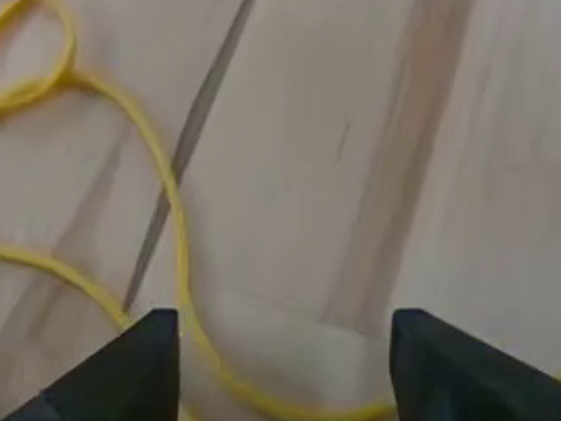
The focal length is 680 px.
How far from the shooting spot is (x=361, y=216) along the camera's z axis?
0.128 meters

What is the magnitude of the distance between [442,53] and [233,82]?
0.043 m

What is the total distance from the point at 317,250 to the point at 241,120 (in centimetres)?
3.0

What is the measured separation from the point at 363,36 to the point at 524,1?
35 millimetres

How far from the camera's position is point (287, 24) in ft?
0.465

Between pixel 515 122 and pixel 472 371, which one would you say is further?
pixel 515 122

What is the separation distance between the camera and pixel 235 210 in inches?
5.04

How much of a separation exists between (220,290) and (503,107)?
6.6 centimetres

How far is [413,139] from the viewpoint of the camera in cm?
13.4

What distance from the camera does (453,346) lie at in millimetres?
92

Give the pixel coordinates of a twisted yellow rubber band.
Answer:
(42,65)

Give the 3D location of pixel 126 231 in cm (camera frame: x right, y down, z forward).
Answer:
(-2.9, 0.4, 12.6)

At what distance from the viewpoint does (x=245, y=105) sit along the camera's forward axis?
0.444 ft

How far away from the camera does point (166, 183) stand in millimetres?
128

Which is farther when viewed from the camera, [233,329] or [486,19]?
[486,19]

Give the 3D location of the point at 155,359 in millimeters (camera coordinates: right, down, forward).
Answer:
(-16, 19, 85)

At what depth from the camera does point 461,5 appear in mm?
145
